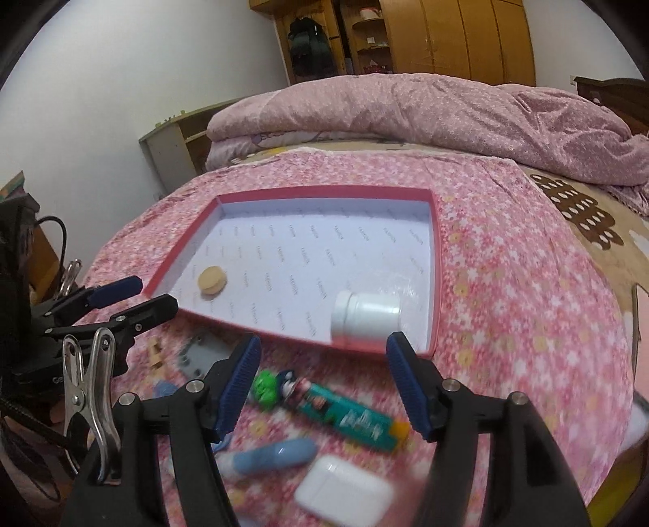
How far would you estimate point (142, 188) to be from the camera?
124.7cm

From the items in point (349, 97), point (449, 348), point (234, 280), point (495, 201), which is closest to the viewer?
point (449, 348)

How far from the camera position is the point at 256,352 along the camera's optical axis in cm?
10.8

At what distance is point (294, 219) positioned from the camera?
0.947 feet

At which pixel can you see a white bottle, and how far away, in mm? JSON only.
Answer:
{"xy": [367, 314], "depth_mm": 148}

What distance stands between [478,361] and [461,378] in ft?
0.057

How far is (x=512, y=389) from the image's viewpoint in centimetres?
11.3

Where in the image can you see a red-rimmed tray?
[436,260]

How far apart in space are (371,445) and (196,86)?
2316mm

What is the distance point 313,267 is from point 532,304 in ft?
0.656

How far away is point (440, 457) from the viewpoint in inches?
1.81

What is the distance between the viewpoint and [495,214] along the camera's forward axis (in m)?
0.247

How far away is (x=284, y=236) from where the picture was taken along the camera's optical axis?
273 millimetres

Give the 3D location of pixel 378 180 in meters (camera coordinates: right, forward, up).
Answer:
(0.082, 0.355, 0.140)

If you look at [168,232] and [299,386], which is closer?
[299,386]

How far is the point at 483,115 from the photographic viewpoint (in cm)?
44.0

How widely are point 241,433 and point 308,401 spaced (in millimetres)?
65

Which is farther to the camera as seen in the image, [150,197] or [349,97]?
[150,197]

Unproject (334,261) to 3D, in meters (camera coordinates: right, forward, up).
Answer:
(0.010, 0.234, 0.010)

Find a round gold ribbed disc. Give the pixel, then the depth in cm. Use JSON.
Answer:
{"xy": [212, 278], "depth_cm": 23.8}
